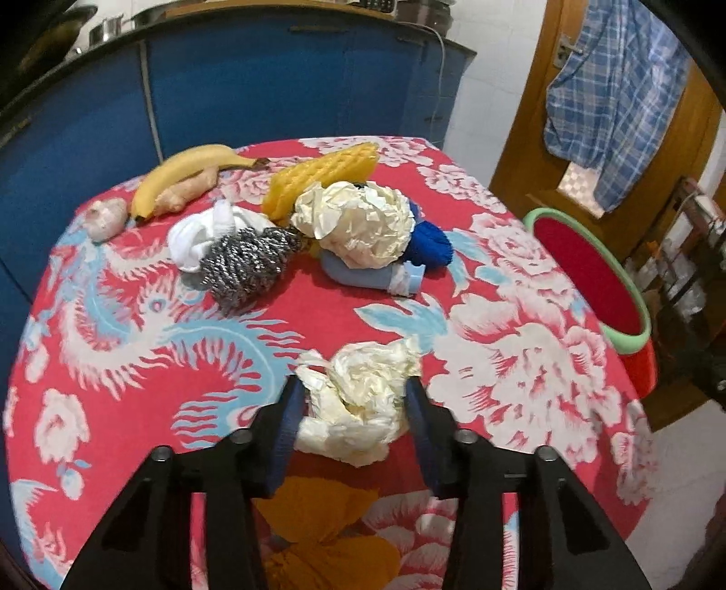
Between the red flowered tablecloth near column 136, row 363 and the banana near column 182, row 172, how far is it? Use a full sentence. The estimated distance from the red flowered tablecloth near column 136, row 363 to the banana near column 182, row 172 is 0.22 m.
Between the spot at pixel column 273, row 427 and the yellow sponge near column 318, row 174, how far is it? Use a full sentence. The estimated distance from the spot at pixel column 273, row 427 to the yellow sponge near column 318, row 174 is 0.14 m.
Between the spot at pixel column 498, row 502 and the blue cloth near column 429, row 243, how far is it? Use a full sentence. The estimated distance from the spot at pixel column 498, row 502 to the blue cloth near column 429, row 243 is 0.16 m.
Between the steel scourer near column 245, row 263 and the spot at pixel column 455, row 490, how far is it? Use a full sentence. The estimated distance from the steel scourer near column 245, row 263 to the spot at pixel column 455, row 490 is 0.14 m.
Between the crumpled cream paper ball near column 359, row 404 and the spot at pixel column 249, row 105, how far is it? Use a full sentence. The estimated distance from the crumpled cream paper ball near column 359, row 404 to the spot at pixel column 249, row 105 is 0.60 m.
